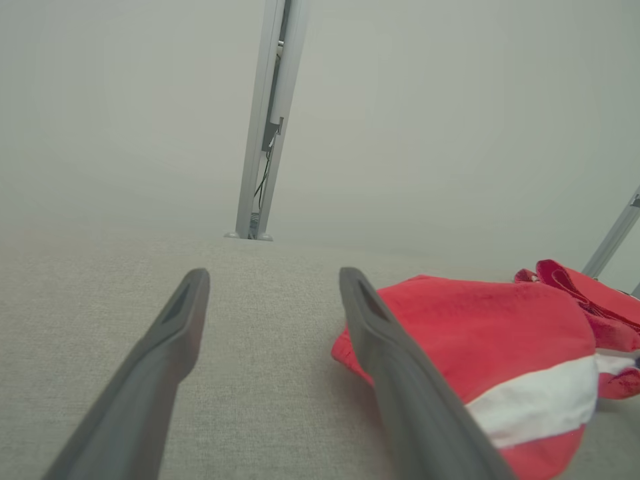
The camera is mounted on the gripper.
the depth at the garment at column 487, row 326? 0.264 m.
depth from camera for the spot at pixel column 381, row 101 0.710 m.
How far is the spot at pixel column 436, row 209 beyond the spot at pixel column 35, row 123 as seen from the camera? 0.306 m.
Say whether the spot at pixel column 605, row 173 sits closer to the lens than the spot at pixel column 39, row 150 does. Nope.
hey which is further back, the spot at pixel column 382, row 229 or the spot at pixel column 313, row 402 The spot at pixel column 382, row 229.
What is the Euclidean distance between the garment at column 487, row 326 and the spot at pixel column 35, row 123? 0.775 m.
